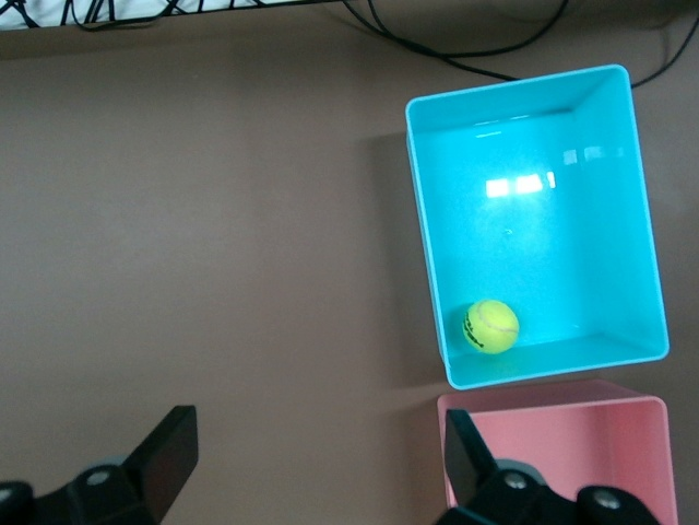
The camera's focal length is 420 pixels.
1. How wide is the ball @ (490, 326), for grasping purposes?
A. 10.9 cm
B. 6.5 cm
B
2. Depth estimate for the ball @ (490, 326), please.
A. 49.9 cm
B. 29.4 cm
A
